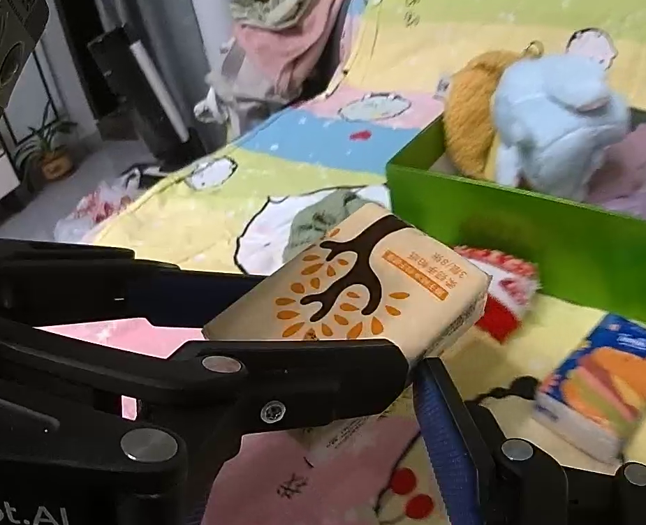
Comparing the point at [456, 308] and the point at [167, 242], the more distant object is the point at [167, 242].
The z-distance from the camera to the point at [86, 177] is 73.9 in.
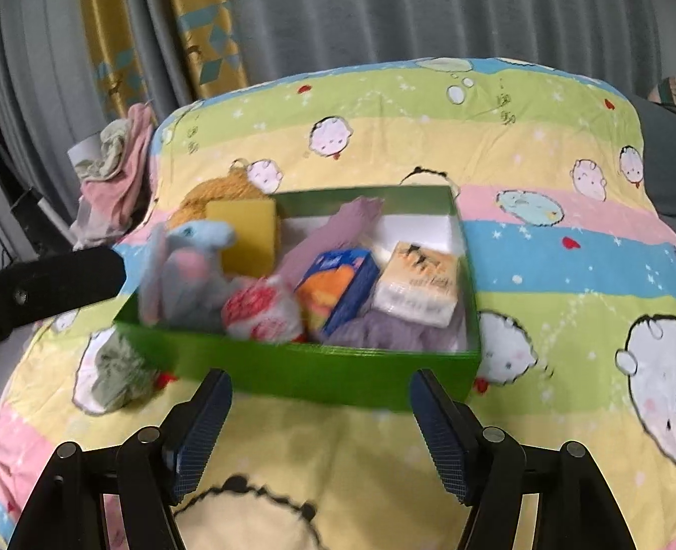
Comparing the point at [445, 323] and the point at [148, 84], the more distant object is the point at [148, 84].
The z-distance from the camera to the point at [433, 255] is 8.8 in.
